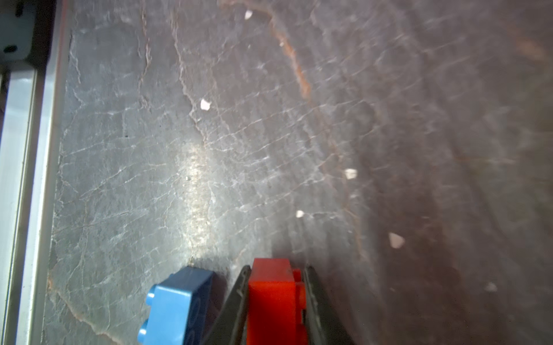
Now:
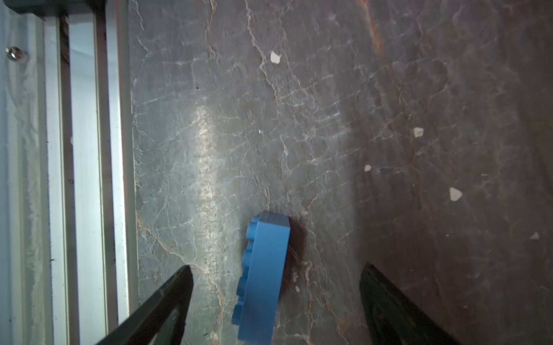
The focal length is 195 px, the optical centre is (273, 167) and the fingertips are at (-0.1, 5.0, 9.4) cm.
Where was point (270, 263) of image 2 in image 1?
[167, 339]
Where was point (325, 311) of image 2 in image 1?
out of view
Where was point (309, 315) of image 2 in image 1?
out of view
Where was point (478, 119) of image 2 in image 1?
[411, 158]
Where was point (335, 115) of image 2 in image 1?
[264, 159]
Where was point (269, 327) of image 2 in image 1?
out of view
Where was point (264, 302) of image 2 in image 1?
out of view
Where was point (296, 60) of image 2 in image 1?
[225, 106]
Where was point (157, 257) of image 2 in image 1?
[65, 326]
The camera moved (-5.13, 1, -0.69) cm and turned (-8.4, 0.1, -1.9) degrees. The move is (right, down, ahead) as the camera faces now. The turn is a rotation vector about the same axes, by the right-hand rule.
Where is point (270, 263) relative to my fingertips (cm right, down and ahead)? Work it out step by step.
Match in image 1: (167, 339)
Lens distortion: small
With the camera's turn undone = (167, 339) rotated by (8.4, -0.1, 1.9) degrees = (173, 291)
Parallax in x = 173 − 270 = -97 px
Pixels from centre = 173 − 273 = -100 px
Depth = (focal length × move right − pixels from centre × move ahead) / parallax = (195 × (-5.13) − (-100) × (-0.69)) / (-97) = (-1000.35 − 69) / (-97) = -1069.35 / (-97) = 11.0 cm
Right of the camera ≈ -0.1 cm
Down from the camera ≈ 5.1 cm
From the fingertips = (right, down, depth) − fingertips = (-0.1, 5.1, 11.0) − (-0.1, 5.0, 9.4) = (0.0, 0.1, 1.6) cm
Between the fingers? maybe
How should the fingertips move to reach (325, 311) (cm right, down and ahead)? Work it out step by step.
Match in image 1: out of view, so can't triangulate
Estimated depth ≈ 13.8 cm
Right of the camera ≈ 3.7 cm
Down from the camera ≈ 9.6 cm
From the fingertips = (right, down, depth) − fingertips = (3.7, 9.6, 13.8) − (-0.1, 5.0, 9.4) = (3.8, 4.6, 4.4) cm
Between the fingers? no
